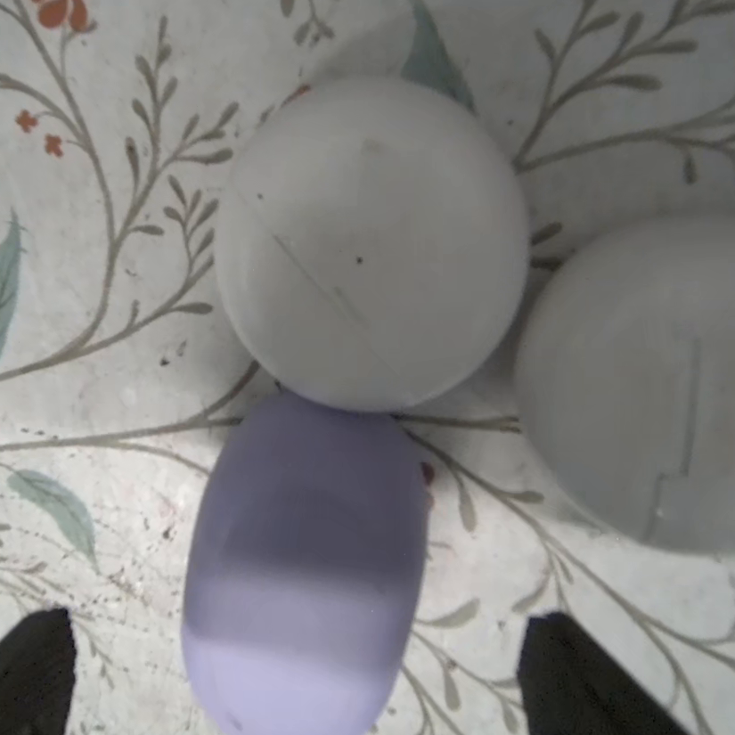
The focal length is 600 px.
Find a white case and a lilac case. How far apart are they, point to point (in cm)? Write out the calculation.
White case: pixel (367, 242), depth ≈ 8.7 cm
Lilac case: pixel (303, 574), depth ≈ 9.4 cm
Offset across the image ≈ 4.9 cm
Depth offset = 9.4 - 8.7 = 0.7 cm
Distance = √(offset across the image² + depth offset²) = √(4.9² + 0.7²) = 4.9 cm
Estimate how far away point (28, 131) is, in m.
0.12
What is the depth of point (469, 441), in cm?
11.2
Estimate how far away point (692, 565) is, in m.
0.11
